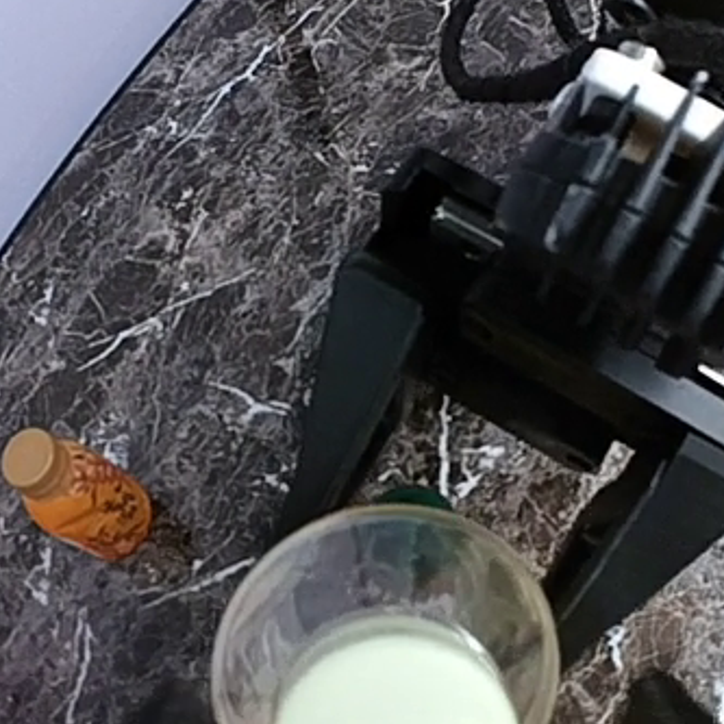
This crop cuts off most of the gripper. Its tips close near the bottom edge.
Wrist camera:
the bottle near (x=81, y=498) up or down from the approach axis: down
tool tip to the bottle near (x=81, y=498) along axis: 276 mm
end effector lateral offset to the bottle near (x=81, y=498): left 199 mm
